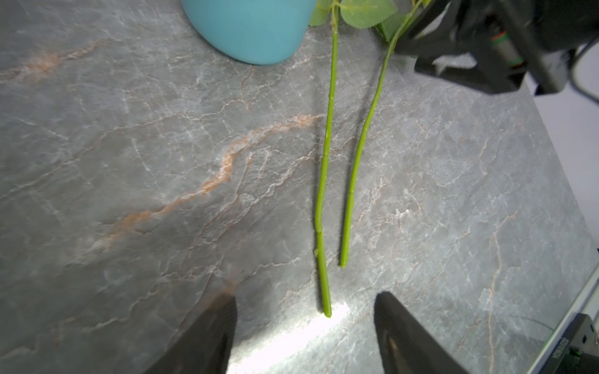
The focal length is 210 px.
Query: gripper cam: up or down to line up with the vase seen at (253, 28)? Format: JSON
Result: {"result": "up"}
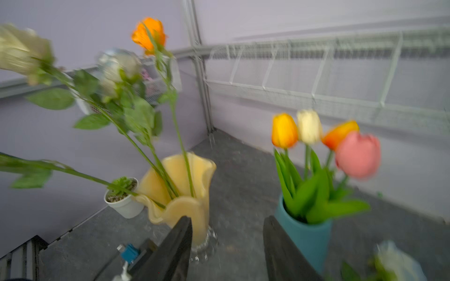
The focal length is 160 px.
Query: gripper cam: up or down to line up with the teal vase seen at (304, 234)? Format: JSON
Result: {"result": "down"}
